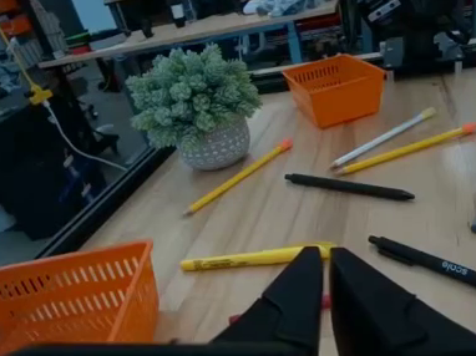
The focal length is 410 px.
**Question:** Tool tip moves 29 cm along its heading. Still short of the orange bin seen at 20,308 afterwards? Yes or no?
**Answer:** No

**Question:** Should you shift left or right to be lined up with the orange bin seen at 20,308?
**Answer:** left

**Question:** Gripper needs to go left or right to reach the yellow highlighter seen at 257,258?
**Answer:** left

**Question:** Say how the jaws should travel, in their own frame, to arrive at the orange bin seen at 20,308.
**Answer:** Left by 22.4 cm, down by 12.9 cm, forward by 16.6 cm

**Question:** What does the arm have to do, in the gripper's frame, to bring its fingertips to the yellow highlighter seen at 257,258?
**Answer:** Left by 4.2 cm, down by 10.4 cm, forward by 20.1 cm

